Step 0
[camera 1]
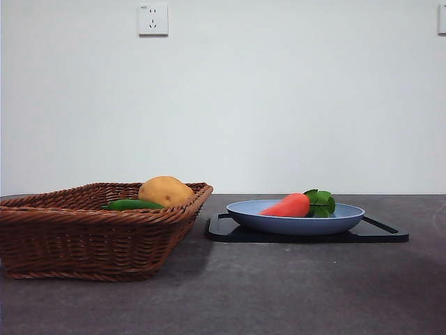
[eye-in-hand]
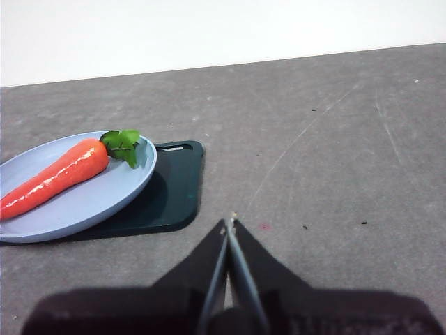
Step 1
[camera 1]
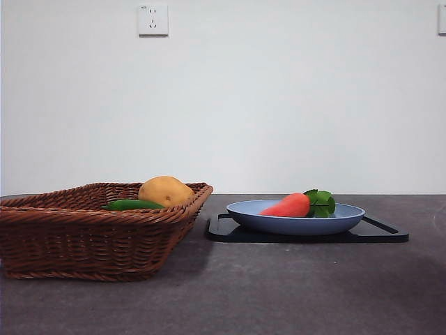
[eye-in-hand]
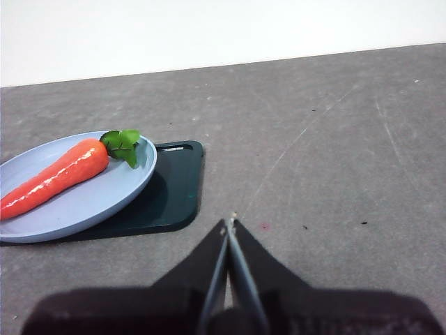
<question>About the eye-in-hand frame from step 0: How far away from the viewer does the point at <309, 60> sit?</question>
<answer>69.5 cm</answer>
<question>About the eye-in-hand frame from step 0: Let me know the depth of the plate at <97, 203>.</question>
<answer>33.3 cm</answer>
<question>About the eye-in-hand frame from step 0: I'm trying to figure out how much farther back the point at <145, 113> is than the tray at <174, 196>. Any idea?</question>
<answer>20.5 cm</answer>
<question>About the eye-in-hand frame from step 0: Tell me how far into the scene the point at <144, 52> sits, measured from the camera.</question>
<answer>71.9 cm</answer>
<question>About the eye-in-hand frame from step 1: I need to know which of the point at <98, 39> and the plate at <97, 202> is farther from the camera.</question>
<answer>the point at <98, 39></answer>
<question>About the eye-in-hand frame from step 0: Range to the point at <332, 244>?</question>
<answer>26.6 cm</answer>
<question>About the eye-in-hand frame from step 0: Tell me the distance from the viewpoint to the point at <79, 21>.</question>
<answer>68.7 cm</answer>
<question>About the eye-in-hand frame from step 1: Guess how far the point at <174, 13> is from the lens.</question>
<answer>67.7 cm</answer>
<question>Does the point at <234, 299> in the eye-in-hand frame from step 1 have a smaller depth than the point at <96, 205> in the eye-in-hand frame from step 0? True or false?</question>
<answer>true</answer>
